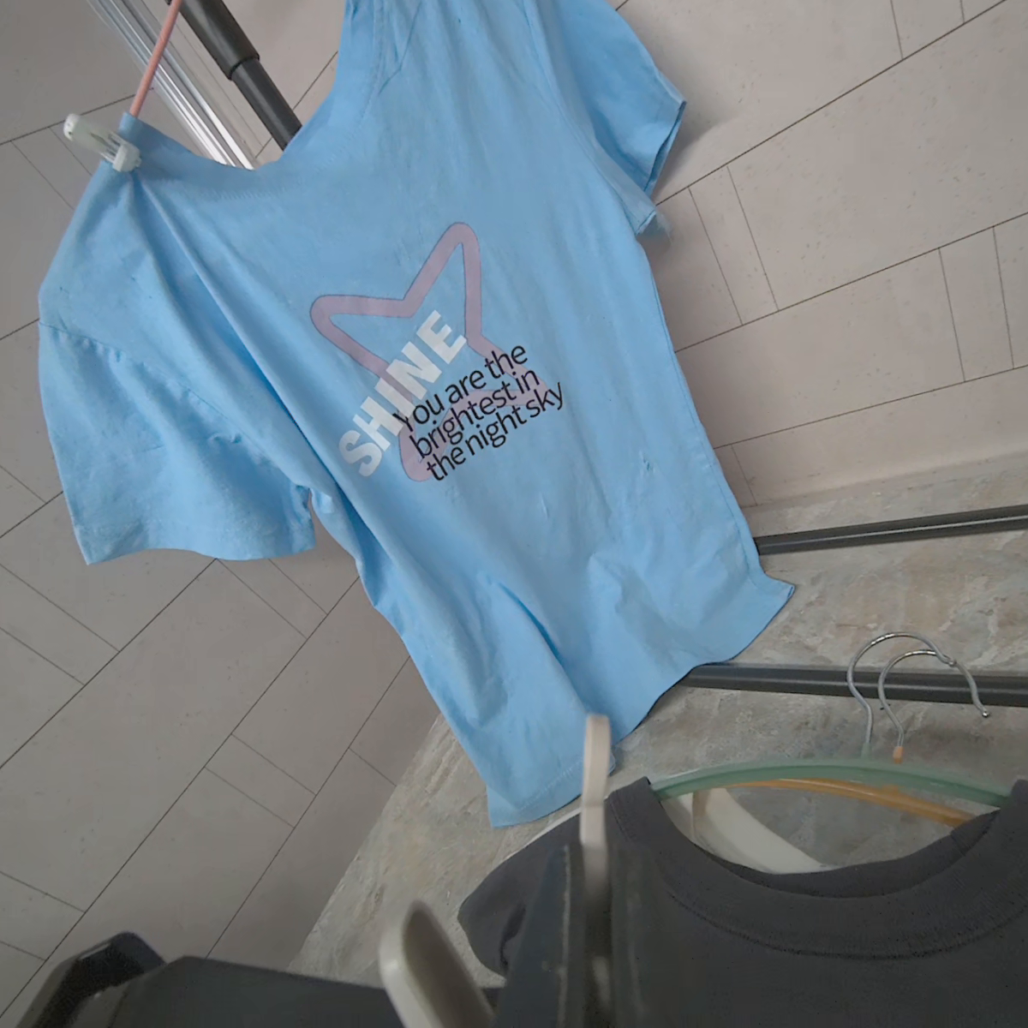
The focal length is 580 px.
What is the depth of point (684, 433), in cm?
54.8
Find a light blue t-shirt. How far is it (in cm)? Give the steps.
Location: (363, 326)
Opposite edges: (66, 492), (674, 357)
Span in the image = √((674 − 66)² + (492 − 357)²) = 623 px
Real span ≈ 46.9 cm
Depth = focal length × real span / span in the image = 580 × 46.9 / 623 = 43.7 cm
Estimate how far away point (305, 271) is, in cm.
40.4
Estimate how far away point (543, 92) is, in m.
0.42
